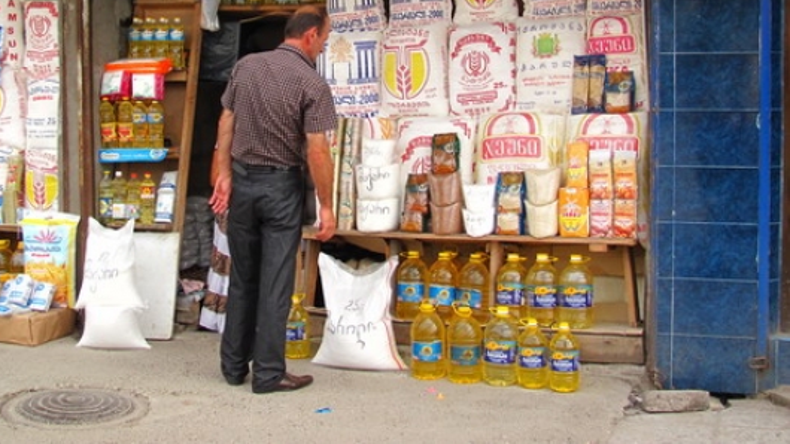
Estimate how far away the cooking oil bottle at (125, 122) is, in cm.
662.1
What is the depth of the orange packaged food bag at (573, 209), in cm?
554.3
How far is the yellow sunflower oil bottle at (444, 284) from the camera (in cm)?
579.7
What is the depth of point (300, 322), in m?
5.793
